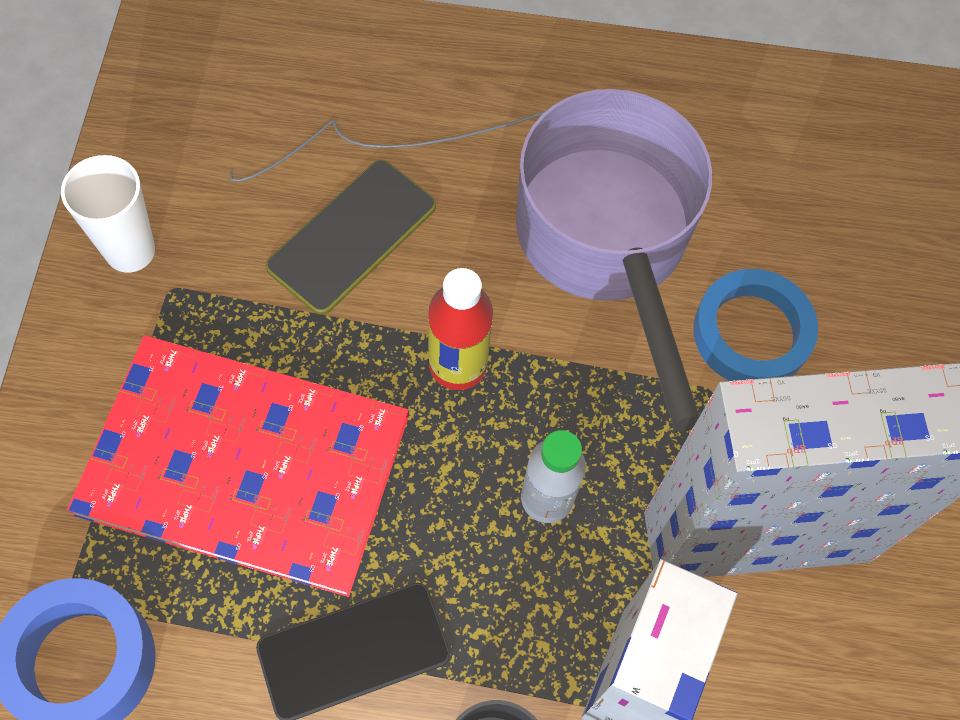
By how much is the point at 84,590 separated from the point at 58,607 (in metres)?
0.03

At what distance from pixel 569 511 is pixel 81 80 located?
139.2 centimetres

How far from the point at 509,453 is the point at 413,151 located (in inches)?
12.69

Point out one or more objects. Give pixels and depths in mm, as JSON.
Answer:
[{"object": "box", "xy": [662, 648], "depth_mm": 807}]

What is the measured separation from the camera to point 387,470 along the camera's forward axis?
1.02 meters

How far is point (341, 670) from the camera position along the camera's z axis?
96.0 cm

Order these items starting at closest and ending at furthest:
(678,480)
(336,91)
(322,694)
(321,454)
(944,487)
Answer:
(944,487) → (678,480) → (322,694) → (321,454) → (336,91)

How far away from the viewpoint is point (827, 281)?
1130 mm

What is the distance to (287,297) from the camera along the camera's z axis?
1102 mm

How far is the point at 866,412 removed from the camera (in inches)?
29.75

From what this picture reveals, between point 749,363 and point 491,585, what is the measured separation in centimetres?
30.2

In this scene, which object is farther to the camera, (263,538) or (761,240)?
(761,240)

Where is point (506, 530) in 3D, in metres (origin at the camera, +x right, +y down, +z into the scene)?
(0.022, 0.145, 1.019)

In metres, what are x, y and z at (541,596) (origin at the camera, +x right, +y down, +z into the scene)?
(0.051, 0.196, 0.998)

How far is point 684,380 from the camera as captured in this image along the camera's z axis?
955mm

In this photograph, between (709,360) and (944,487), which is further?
(709,360)

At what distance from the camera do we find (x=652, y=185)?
3.805 feet

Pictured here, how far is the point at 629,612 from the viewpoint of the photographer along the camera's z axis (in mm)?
916
